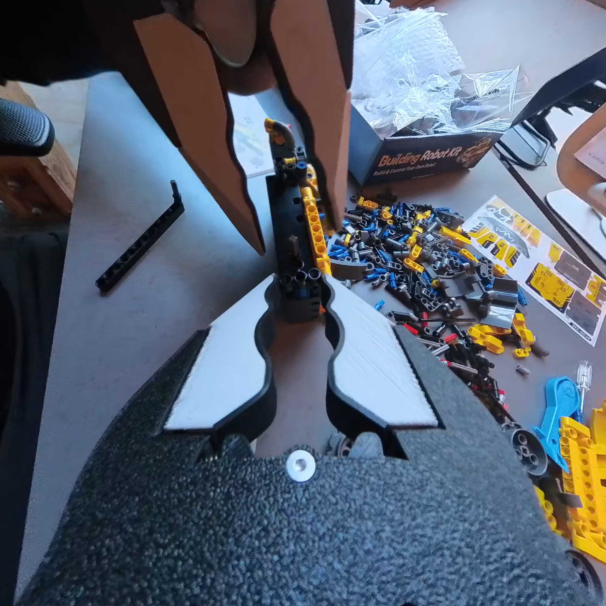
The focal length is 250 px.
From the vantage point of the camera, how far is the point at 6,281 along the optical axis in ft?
0.842

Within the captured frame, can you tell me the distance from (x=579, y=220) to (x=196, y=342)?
55.9cm

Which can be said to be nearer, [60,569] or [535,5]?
[60,569]

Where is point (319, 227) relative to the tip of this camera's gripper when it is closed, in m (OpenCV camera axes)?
(0.011, -0.035, 0.013)

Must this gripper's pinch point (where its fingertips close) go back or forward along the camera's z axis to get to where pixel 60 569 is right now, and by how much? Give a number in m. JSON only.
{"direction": "back", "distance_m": 0.111}

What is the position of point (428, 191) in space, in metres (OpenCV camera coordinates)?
(0.168, -0.150, 0.341)

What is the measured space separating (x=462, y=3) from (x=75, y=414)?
0.753 m

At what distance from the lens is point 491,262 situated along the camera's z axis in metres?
0.292

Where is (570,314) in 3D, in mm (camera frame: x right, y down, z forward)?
(305, 13, 291)

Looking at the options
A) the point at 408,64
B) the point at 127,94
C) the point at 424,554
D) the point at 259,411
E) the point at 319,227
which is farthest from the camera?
the point at 408,64

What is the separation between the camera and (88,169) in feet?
0.783

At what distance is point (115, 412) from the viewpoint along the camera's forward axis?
16.0cm

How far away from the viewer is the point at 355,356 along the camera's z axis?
83mm

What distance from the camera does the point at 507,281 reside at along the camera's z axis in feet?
0.852

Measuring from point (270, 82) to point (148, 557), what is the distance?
188mm

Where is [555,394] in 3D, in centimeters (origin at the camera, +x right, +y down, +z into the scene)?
(22.4, 8.1, 22.6)

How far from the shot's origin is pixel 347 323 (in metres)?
0.098

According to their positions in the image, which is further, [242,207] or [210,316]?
[210,316]

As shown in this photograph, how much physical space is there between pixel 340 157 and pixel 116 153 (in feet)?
0.838

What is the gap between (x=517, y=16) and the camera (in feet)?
1.296

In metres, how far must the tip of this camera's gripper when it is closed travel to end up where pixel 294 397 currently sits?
0.091

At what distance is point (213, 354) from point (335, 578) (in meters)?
0.061

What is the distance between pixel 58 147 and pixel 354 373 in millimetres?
1302

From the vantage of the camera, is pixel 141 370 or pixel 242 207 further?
pixel 141 370

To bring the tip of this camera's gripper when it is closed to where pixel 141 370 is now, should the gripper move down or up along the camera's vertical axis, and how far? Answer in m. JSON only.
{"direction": "down", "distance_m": 0.060}

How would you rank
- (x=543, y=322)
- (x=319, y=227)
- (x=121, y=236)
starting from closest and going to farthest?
(x=319, y=227) → (x=121, y=236) → (x=543, y=322)

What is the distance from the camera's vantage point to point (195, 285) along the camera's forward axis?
8.26 inches
